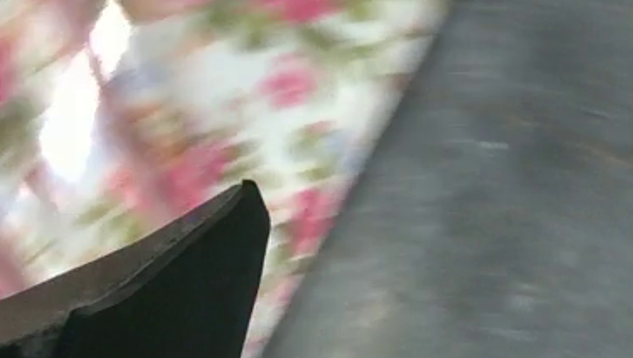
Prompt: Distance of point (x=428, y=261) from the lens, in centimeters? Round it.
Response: 28 cm

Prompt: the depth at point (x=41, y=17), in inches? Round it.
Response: 11 in

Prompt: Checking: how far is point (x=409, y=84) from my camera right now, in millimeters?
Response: 265 mm

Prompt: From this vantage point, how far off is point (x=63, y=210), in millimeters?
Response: 289 mm

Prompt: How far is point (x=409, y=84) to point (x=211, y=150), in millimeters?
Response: 76 mm

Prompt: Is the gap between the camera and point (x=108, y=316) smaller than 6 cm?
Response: no

